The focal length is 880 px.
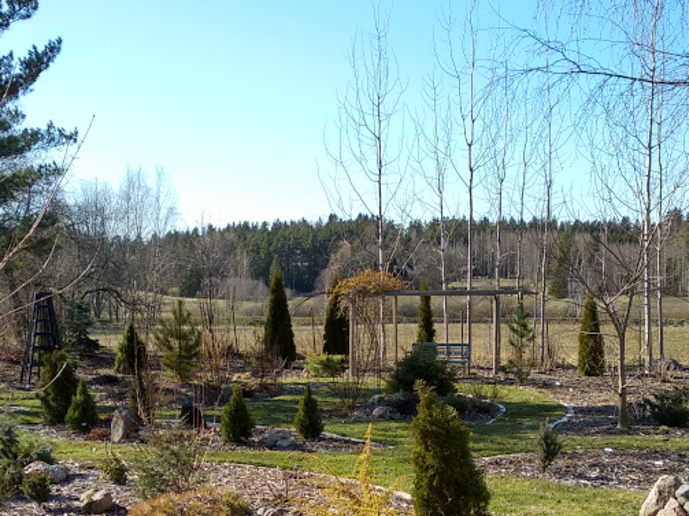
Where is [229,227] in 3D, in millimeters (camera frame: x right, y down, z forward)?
(-9894, -2406, 76878)

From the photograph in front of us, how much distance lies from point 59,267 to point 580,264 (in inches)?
570

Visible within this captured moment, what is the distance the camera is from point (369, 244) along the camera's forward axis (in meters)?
40.3

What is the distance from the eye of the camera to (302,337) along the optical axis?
37.0 metres

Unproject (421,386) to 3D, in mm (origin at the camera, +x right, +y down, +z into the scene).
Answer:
(543, 919, 6185)

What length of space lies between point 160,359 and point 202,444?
11.3 metres

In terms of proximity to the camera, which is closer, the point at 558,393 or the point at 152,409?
the point at 152,409

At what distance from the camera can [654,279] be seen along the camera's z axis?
1531 centimetres

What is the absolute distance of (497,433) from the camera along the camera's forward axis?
1416cm

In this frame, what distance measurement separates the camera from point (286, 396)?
63.5ft

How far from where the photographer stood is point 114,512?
908 centimetres

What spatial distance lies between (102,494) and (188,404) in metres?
6.41

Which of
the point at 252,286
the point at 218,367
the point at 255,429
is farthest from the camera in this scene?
the point at 252,286

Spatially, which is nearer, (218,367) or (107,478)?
(107,478)

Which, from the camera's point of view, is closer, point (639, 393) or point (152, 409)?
point (152, 409)

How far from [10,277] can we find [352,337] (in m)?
11.8

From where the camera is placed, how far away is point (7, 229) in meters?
19.1

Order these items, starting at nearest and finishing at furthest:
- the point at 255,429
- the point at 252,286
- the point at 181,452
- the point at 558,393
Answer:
the point at 181,452, the point at 255,429, the point at 558,393, the point at 252,286

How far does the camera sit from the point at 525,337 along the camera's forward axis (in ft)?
79.1

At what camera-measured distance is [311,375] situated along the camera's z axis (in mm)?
23020

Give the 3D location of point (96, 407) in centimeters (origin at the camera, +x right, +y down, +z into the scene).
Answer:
(-455, 276, 1603)

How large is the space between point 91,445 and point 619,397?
8.69 m

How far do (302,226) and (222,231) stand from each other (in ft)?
25.6
